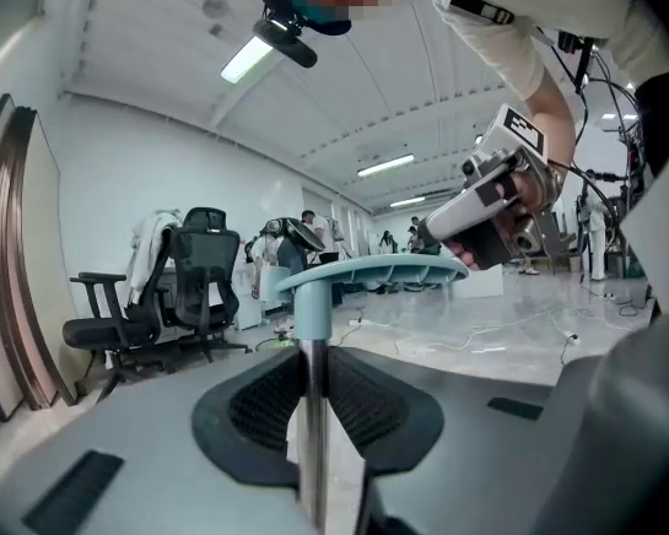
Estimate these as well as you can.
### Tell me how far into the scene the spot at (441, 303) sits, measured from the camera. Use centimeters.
about 196.2 cm

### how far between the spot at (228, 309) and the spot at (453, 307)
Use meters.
about 2.116 m

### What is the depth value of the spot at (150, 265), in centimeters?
about 94.3 cm

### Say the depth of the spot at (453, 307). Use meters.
about 1.773 m

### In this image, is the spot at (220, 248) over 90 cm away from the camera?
yes

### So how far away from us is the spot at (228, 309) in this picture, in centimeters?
about 133.1 cm

